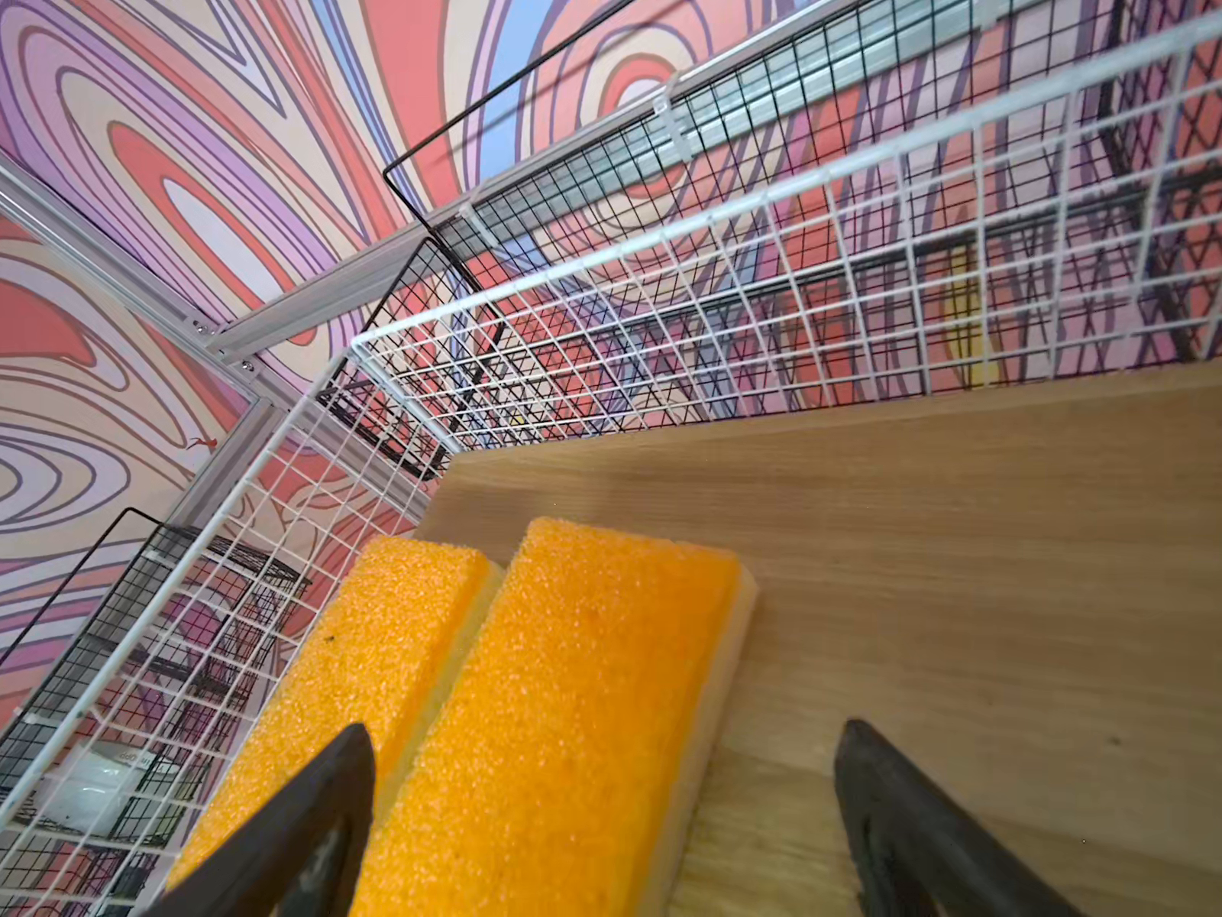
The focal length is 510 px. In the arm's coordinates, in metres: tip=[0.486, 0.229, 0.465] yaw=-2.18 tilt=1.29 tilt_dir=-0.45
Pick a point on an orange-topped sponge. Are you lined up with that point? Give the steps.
Orange-topped sponge: at (542, 810)
Going straight down, the gripper lands at: (647, 778)
Offset right in the picture: about -0.026 m
Offset up in the picture: about -0.003 m
Picture right, in the arm's axes = (cos(yaw), sin(yaw)) = (cos(-2.18), sin(-2.18)) = (-0.572, -0.820)
Picture up, in the arm's axes = (-sin(yaw), cos(yaw)) = (0.820, -0.572)
Move = offset right * picture right + offset up * picture up = -0.026 * (-0.572, -0.820) + (-0.003) * (0.820, -0.572) = (0.012, 0.023) m
New position = tip + move = (0.486, 0.229) + (0.012, 0.023) = (0.498, 0.252) m
Length of the move = sqrt(0.012^2 + 0.023^2) = 0.026 m
Lined up (within 0.02 m)? 0.026 >= 0.02, so no
